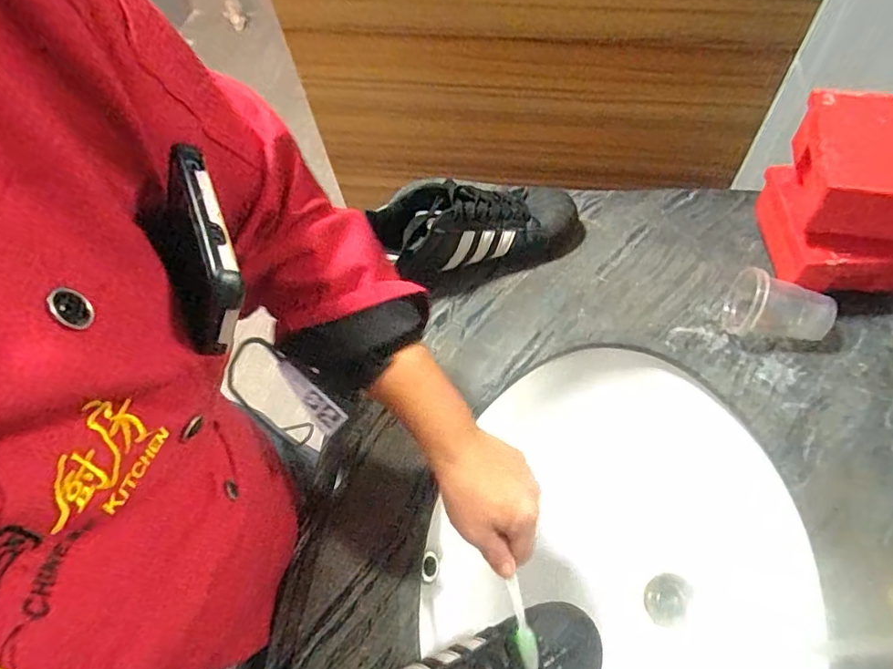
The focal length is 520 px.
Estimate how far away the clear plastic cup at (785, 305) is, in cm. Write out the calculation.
Endpoints: (720, 311), (837, 311)
Real span ≈ 11.7 cm
Span in pixels = 837 - 720 = 117 px
Distance = focal length · real span / span in pixels = 520 · 11.7 / 117 = 52.0 cm
